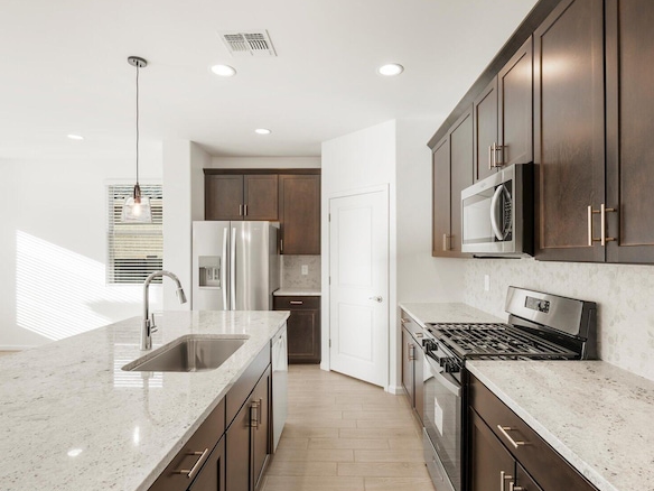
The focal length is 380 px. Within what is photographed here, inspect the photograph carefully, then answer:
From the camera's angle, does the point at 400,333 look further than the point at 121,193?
No

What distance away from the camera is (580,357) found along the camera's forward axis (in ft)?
5.46

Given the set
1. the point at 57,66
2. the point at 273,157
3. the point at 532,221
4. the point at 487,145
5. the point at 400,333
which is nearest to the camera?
the point at 532,221

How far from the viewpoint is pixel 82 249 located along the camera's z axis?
5492 mm

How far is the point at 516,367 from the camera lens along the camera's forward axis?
1.55 metres

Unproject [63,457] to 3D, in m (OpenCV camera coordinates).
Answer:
(-0.58, 0.47, 0.85)

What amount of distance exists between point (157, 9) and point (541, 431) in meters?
2.52

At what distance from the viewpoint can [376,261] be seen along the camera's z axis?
387 cm

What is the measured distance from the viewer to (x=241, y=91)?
10.3 feet

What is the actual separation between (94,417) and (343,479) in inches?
67.5

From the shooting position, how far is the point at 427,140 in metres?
3.72

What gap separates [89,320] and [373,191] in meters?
4.50

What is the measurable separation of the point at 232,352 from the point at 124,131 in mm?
3250

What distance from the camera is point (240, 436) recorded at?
1665 millimetres

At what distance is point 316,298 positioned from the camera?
4689 millimetres

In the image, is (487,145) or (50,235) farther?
(50,235)

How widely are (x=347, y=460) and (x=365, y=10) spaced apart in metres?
2.70

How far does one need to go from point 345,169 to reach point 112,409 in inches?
138

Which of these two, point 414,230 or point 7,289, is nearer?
point 414,230

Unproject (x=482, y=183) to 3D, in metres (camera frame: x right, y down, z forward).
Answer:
(0.87, -0.35, 2.14)

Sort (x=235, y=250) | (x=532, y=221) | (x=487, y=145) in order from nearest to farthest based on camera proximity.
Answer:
(x=532, y=221), (x=487, y=145), (x=235, y=250)

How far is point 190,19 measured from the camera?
216 centimetres

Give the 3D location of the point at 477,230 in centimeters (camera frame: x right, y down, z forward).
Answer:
(89, -9, 226)
